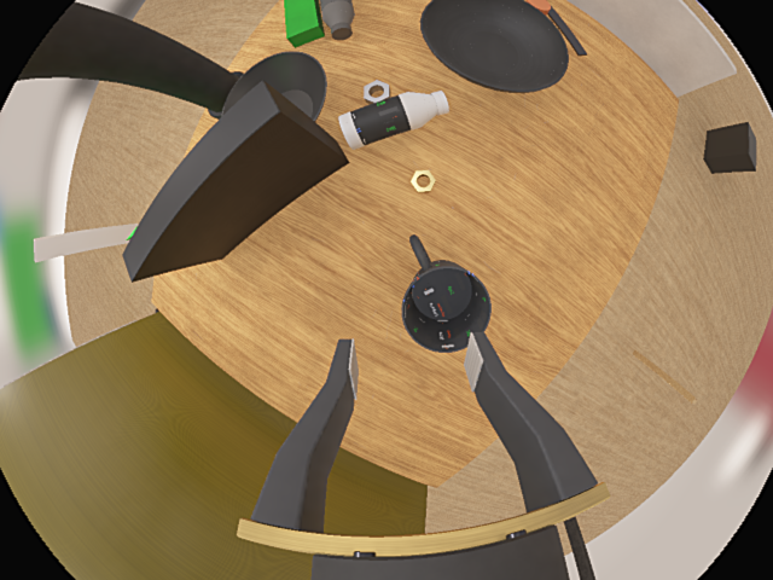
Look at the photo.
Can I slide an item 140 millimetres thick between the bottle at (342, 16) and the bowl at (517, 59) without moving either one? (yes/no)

no

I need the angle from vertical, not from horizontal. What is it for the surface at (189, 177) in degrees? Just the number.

90

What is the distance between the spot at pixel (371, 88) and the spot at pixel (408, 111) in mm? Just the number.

81

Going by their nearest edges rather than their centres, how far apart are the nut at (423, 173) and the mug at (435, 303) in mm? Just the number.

57

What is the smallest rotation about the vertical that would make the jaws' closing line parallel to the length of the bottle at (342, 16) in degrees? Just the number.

82

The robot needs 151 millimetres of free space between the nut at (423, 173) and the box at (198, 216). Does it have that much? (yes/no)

no

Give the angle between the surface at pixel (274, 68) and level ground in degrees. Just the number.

56

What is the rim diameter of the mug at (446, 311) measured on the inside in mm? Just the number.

86

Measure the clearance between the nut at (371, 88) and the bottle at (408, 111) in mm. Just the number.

7

